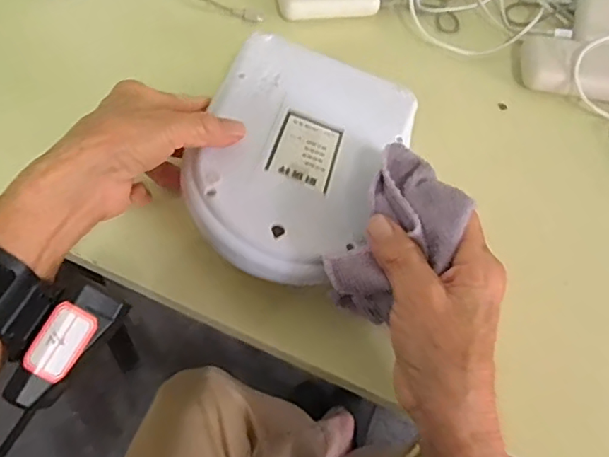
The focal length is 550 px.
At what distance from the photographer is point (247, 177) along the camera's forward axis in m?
0.37

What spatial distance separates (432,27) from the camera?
57.5 centimetres

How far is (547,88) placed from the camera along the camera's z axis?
0.51 metres

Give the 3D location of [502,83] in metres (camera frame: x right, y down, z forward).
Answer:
(0.187, -0.139, 0.529)

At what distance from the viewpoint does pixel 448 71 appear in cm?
53.8

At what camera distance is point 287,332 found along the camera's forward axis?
0.37 meters

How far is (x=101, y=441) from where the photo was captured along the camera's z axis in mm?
1015

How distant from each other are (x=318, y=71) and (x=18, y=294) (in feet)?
0.94

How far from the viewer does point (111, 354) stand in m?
1.06

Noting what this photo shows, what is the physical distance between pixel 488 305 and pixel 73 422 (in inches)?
36.35

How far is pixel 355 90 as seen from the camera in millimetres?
455

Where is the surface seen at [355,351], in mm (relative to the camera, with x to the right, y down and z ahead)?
(32, 80, 369)

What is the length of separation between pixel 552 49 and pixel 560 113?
70mm

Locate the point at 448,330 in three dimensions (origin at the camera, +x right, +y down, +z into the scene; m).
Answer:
(0.072, 0.051, 0.290)

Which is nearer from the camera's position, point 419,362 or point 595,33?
point 419,362

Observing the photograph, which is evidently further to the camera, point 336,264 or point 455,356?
point 336,264

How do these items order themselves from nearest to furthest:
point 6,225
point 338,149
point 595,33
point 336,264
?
point 6,225 → point 336,264 → point 338,149 → point 595,33

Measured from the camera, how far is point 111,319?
0.29m

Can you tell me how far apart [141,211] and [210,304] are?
101 mm

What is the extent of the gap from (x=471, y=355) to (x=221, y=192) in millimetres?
174

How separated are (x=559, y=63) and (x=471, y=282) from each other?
0.31 metres

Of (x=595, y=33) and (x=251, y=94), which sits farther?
(x=595, y=33)

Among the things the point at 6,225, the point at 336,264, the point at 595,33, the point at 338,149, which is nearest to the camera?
the point at 6,225
